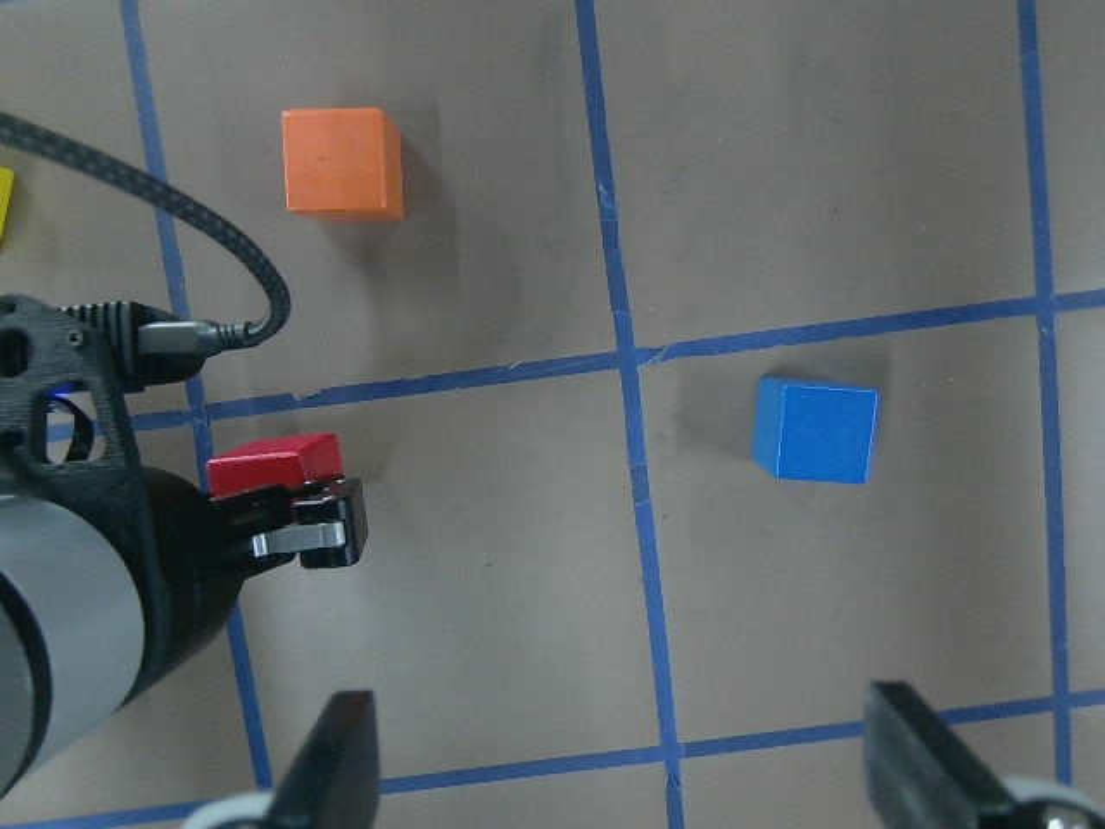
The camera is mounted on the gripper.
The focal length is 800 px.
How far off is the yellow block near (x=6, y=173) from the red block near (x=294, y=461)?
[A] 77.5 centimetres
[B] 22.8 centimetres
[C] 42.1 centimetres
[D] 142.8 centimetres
[B] 22.8 centimetres
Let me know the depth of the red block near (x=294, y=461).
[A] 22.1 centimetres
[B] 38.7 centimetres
[B] 38.7 centimetres
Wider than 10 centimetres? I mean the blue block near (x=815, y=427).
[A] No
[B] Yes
[A] No
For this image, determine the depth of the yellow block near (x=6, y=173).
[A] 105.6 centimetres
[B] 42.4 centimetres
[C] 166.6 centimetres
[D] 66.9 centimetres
[B] 42.4 centimetres
